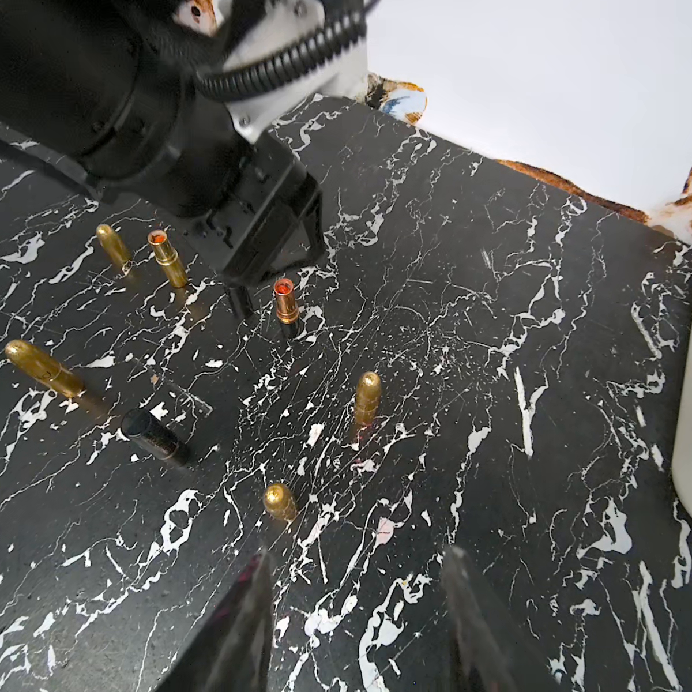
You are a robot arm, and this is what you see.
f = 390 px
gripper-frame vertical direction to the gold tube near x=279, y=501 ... down
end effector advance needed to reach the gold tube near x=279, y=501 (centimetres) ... 11.5
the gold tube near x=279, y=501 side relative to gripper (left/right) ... left
